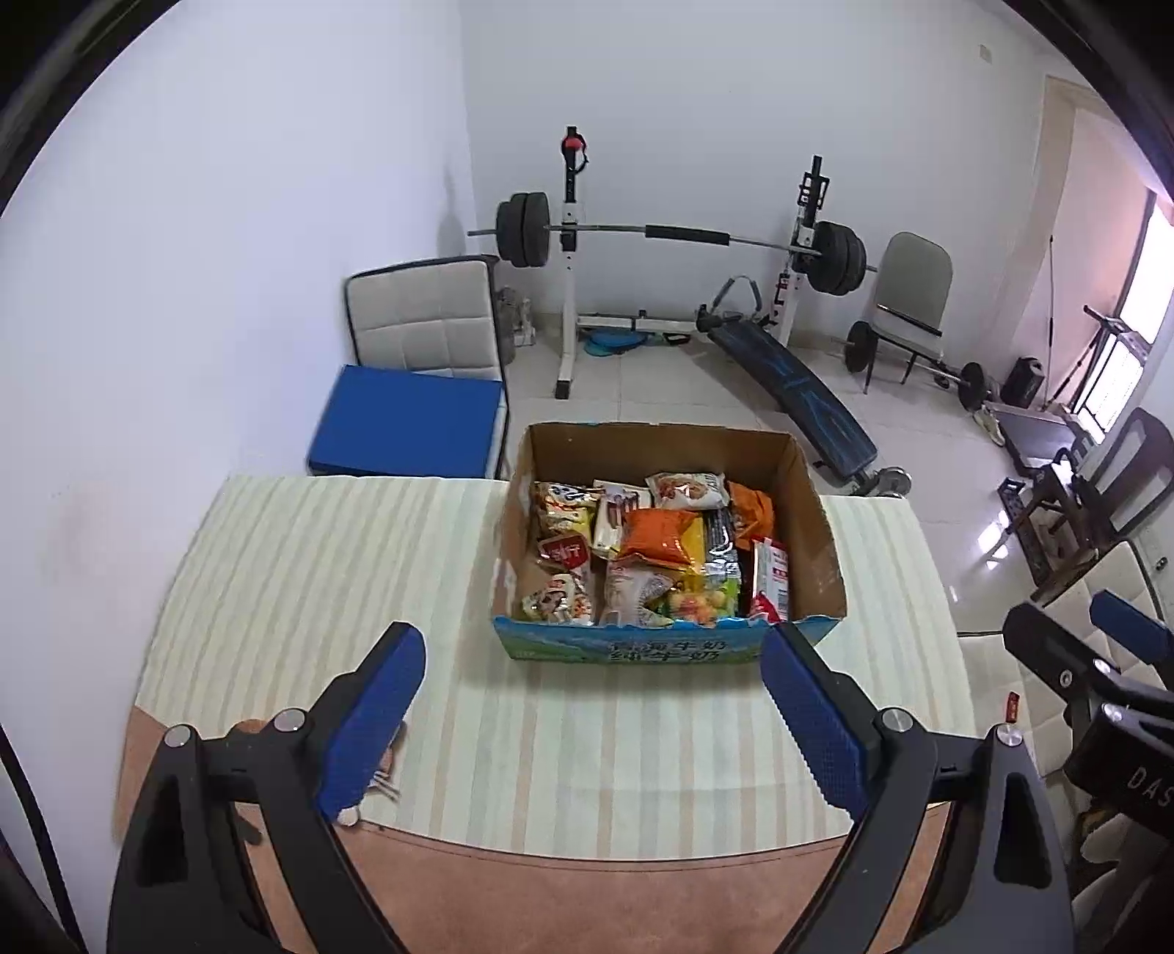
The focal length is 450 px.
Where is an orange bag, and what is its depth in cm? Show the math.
Position in the image: (650, 531)
Opposite edges: (652, 563), (660, 509)
Apparent size = sqrt((660 - 652)^2 + (563 - 509)^2) = 55 px
Actual size ≈ 5.7 cm
Distance = focal length * actual size / apparent size = 450 * 5.7 / 55 = 46.6 cm
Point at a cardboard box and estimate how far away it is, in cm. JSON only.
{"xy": [768, 461], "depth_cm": 53.6}
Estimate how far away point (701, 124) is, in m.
1.314
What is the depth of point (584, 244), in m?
1.786
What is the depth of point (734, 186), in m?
1.512
